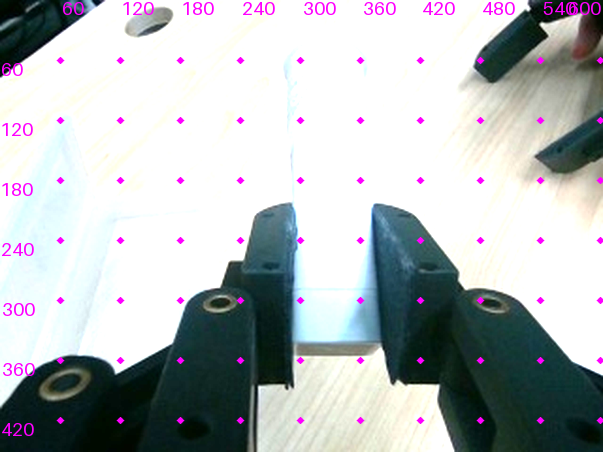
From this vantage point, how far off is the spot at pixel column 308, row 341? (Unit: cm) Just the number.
9.0
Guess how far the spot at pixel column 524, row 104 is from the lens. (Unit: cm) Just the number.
25.7
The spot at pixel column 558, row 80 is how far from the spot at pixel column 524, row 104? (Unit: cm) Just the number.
3.1
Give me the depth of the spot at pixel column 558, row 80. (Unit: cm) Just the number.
26.4
